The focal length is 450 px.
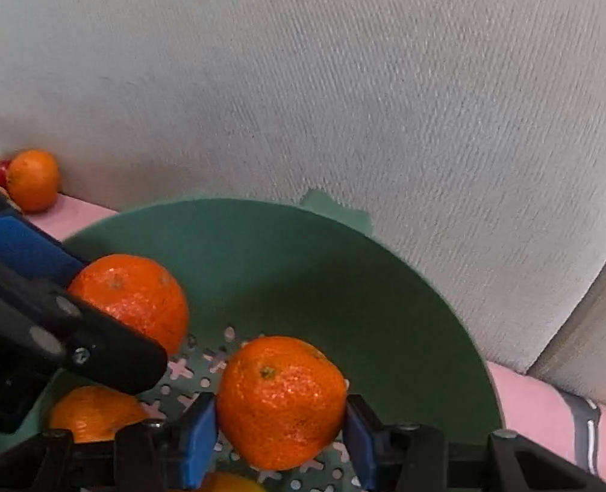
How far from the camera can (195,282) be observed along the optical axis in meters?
0.217

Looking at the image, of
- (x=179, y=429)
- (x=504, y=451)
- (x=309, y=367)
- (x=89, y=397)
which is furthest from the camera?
(x=89, y=397)

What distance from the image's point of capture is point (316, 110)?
236 millimetres

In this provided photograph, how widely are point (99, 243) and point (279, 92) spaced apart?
0.124m

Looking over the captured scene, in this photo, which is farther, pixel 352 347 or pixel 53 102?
pixel 53 102

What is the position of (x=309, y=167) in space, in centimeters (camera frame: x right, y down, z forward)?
(0.4, -4.4, 25.1)

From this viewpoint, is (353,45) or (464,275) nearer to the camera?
(353,45)

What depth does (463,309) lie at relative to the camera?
26.5cm

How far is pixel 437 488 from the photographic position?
0.067 metres

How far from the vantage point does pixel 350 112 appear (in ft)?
0.761

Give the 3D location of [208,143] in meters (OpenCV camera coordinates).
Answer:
(-0.056, -0.062, 0.260)

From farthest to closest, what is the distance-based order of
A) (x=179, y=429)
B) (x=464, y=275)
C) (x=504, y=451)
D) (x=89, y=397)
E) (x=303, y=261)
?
(x=464, y=275), (x=303, y=261), (x=89, y=397), (x=179, y=429), (x=504, y=451)

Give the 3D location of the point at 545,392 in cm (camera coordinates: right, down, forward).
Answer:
(15.2, 8.7, 24.1)

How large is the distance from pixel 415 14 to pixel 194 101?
0.435ft

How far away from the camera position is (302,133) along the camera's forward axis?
0.244 m

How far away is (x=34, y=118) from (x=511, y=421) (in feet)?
1.231

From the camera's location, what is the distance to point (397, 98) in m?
0.222

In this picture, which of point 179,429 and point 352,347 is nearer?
point 179,429

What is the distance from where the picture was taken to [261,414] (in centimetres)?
12.2

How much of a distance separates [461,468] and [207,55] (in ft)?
0.771

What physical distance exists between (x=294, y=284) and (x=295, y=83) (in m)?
0.107

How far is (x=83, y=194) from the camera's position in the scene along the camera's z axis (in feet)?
1.001
